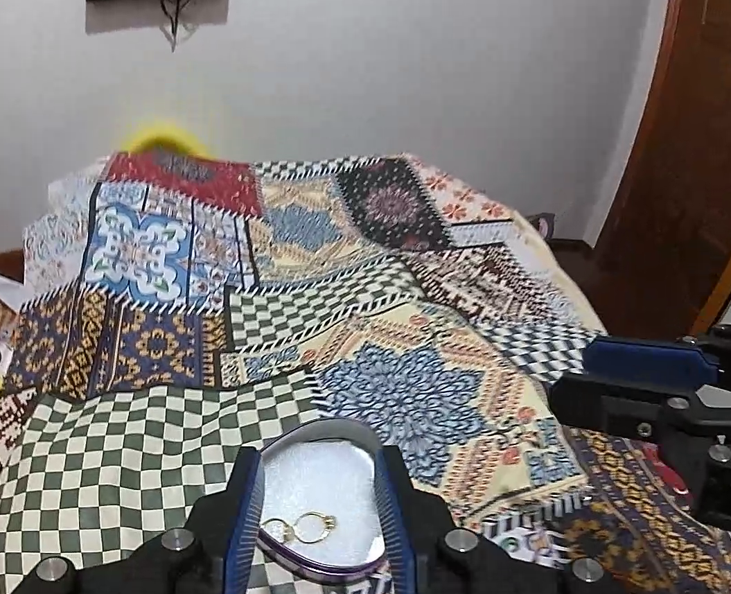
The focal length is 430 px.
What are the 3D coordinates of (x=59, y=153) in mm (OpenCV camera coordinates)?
(-920, -484, 1016)

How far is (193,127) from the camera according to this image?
1.177 meters

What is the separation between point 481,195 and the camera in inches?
29.75

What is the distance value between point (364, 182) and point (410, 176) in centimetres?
8.6

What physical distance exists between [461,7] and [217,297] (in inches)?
54.10

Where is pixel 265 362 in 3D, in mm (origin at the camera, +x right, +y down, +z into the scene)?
(-90, 58, 374)

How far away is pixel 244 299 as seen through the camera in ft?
1.531

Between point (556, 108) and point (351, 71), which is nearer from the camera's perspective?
point (351, 71)

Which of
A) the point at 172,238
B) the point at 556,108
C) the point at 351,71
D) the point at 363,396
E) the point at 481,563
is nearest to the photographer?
the point at 481,563

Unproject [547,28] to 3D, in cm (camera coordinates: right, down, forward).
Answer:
(74.8, -109.4, 134.6)

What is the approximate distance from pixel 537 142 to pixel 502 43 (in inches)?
19.20

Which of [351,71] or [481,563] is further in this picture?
[351,71]

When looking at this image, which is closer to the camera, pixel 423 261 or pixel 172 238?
pixel 172 238

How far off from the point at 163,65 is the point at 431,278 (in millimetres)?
1077

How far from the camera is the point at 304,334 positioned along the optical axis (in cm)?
40.5

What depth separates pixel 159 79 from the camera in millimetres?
1042

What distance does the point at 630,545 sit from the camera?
0.681 ft

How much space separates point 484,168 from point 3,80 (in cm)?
176.9

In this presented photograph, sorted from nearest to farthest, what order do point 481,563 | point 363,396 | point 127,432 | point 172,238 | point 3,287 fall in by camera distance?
1. point 481,563
2. point 127,432
3. point 363,396
4. point 172,238
5. point 3,287

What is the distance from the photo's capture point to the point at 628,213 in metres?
1.821

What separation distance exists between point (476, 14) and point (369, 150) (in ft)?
2.194

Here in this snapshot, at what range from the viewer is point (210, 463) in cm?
25.5

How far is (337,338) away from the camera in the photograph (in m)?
0.374
